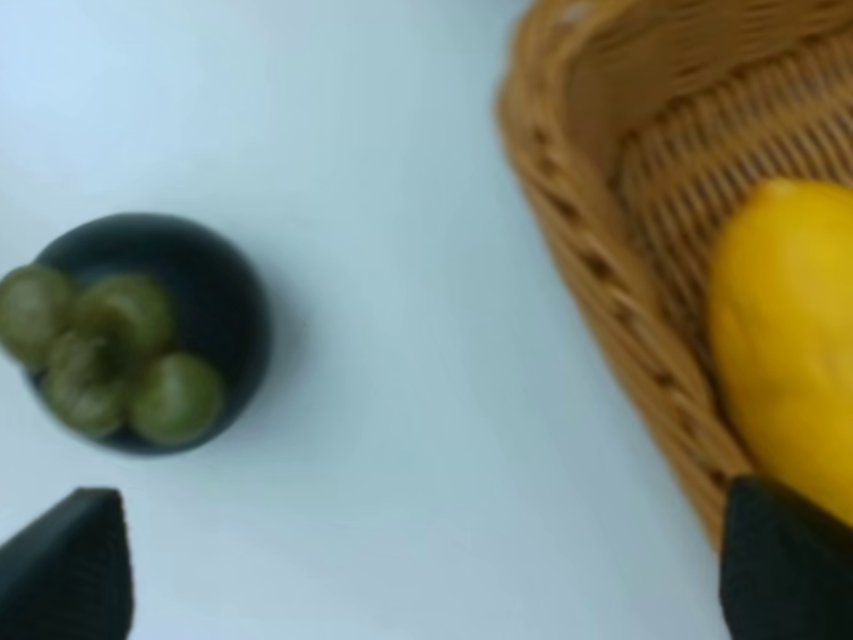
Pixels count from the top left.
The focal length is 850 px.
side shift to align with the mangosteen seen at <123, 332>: 69 mm to the left
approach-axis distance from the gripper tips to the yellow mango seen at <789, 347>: 95 mm
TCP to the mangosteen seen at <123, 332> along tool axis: 86 mm
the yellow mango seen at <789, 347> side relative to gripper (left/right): right
